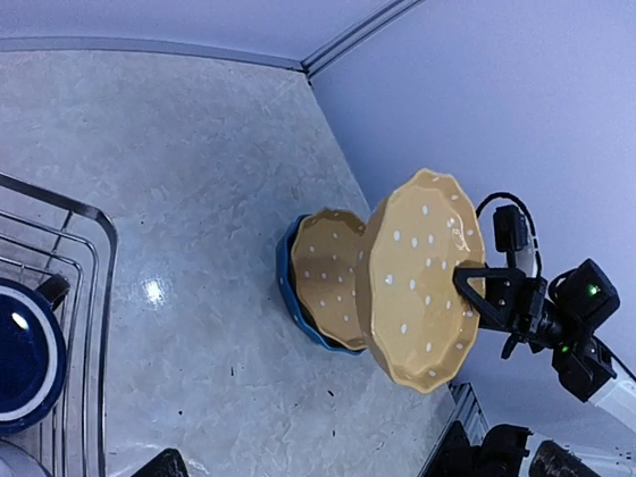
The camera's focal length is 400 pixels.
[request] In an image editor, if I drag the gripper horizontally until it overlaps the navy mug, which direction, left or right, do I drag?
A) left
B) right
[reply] A) left
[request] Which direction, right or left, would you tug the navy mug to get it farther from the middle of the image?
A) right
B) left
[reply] B) left
